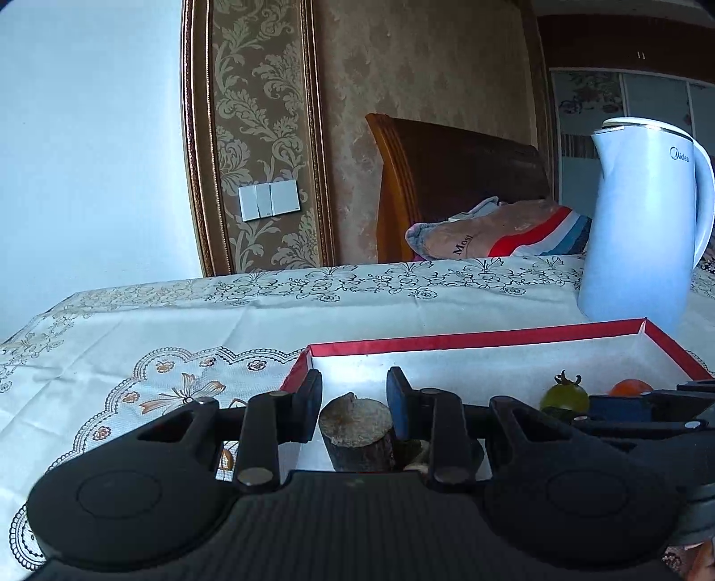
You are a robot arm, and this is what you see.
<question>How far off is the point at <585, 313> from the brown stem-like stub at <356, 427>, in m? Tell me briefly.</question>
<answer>It's about 0.334 m.</answer>
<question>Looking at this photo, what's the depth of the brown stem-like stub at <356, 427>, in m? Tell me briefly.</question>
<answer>I'd say 0.132 m.</answer>
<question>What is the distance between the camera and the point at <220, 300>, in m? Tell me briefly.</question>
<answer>It's roughly 0.447 m from the lens.</answer>
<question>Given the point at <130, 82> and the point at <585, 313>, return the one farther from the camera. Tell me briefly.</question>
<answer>The point at <130, 82> is the more distant one.</answer>
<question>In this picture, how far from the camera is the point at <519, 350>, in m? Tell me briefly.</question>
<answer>Its depth is about 0.241 m.</answer>
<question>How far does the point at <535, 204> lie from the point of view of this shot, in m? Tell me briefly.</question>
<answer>The camera is 1.552 m from the point at <535, 204>.</answer>
